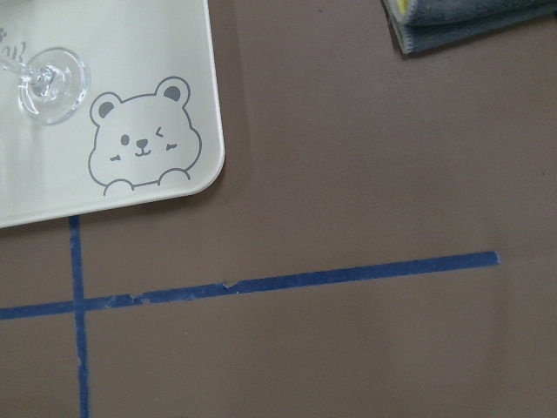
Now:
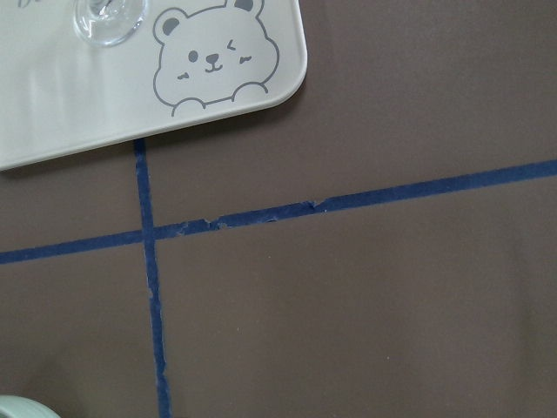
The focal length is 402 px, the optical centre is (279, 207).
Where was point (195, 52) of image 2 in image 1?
[127, 136]
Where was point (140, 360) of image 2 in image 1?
out of view
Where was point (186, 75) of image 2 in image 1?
[118, 157]
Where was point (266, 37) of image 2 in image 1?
[191, 127]
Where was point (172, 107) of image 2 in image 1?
[104, 187]
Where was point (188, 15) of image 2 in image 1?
[122, 100]
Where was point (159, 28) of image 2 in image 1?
[96, 110]
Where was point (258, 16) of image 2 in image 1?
[184, 107]
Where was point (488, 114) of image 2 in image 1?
[381, 212]
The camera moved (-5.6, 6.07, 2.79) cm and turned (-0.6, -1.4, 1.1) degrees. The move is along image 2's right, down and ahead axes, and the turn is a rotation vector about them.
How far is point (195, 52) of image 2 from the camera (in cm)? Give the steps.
In image 1: (127, 136)
Lens distortion: small
Corrected for the turn = (127, 136) rotated by (0.6, 1.4, -1.1) degrees = (136, 135)
Shift in y = 135 - 52 = 83 px
Pixels from centre = 135 - 207 = -72 px
Depth = (focal length * move down - pixels from centre * move ahead) / shift = (402 * 6.07 - (-72) * 2.79) / 83 = (2440.14 - (-200.88)) / 83 = 2641.02 / 83 = 31.8 cm
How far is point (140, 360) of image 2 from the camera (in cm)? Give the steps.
In image 1: out of view, so can't triangulate
Depth by eye ≈ 30.4 cm
